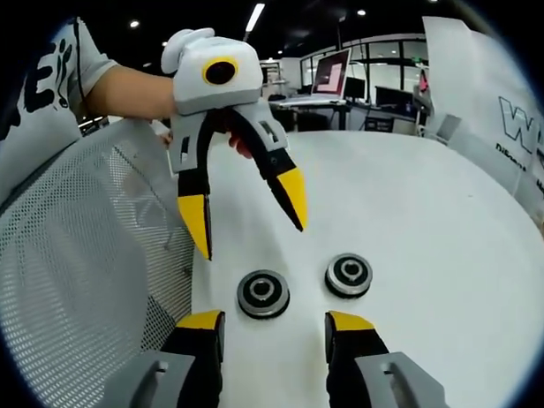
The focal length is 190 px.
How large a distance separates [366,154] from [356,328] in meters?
0.402

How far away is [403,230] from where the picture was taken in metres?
0.191

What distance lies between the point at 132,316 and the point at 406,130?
2.176 meters

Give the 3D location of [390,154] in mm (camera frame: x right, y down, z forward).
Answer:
(300, -134, 397)

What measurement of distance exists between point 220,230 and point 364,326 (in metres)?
0.190

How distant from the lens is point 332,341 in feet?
0.225

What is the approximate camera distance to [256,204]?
0.260 metres

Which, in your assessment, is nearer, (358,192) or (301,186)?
(301,186)

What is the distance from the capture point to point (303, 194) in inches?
5.81

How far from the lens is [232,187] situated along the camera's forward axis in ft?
1.002

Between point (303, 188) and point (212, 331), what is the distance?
119 millimetres

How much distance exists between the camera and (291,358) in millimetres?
101

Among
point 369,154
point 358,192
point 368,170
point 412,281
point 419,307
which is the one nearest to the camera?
point 419,307

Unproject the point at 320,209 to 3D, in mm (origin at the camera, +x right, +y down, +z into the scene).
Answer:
(62, 7, 238)

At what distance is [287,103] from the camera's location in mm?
569

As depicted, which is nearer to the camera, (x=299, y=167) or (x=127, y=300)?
(x=127, y=300)

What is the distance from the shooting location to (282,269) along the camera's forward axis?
17.0cm
